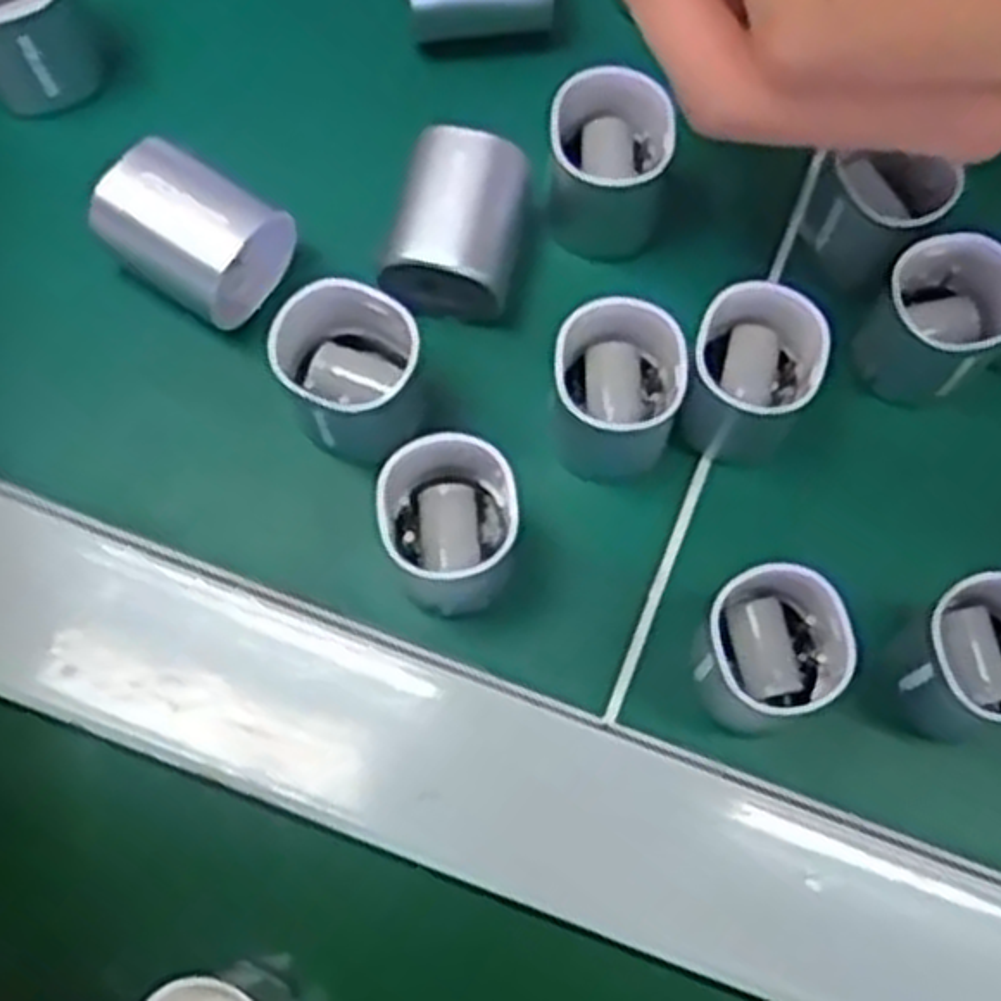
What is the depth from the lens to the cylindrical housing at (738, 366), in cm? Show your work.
Edges: (773, 282), (736, 462)
Real size parallel to the image plane ≈ 4.2 cm
Size in pixels = √((773 − 736)² + (462 − 282)²) = 184 px
Focal length ≈ 1300 px
Distance from the camera = focal length × real size / size in pixels = 1300 × 4.2 / 184 = 29.7 cm
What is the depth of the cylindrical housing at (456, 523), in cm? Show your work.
Edges: (447, 432), (447, 616)
Real size parallel to the image plane ≈ 4.0 cm
Size in pixels = 616 − 432 = 184 px
Distance from the camera = focal length × real size / size in pixels = 1300 × 4.0 / 184 = 28.3 cm
